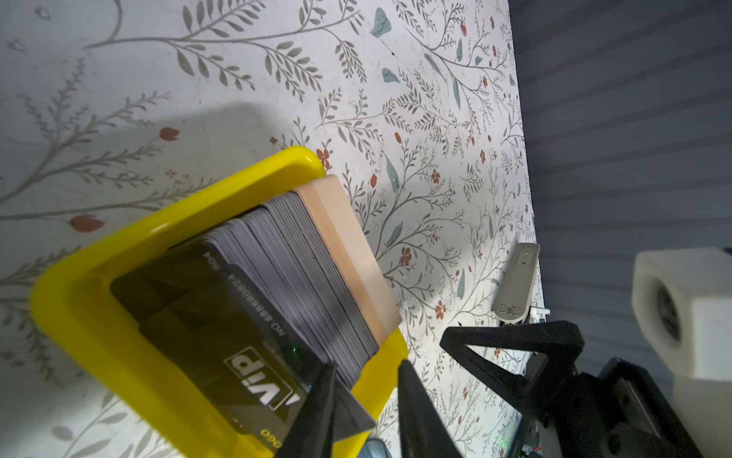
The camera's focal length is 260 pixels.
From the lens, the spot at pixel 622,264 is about 47.0 centimeters away.
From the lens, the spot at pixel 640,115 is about 41.2 centimeters away.
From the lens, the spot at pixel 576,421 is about 14.0 centimeters away.
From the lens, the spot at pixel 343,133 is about 18.0 centimeters away.
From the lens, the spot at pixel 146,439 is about 10.3 centimeters away.
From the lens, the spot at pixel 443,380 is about 25.6 centimeters away.
